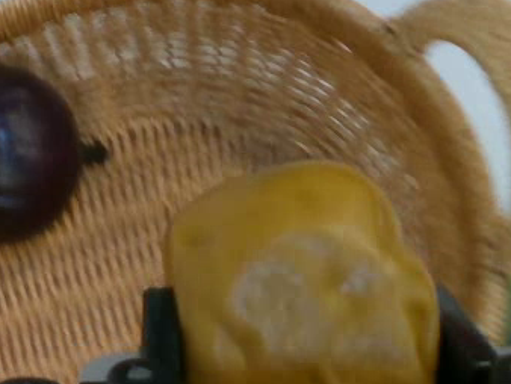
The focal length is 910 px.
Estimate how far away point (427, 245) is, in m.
0.374
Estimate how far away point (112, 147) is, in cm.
44.2
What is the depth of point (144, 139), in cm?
44.1
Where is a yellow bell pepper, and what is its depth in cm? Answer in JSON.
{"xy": [307, 321], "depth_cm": 15.3}
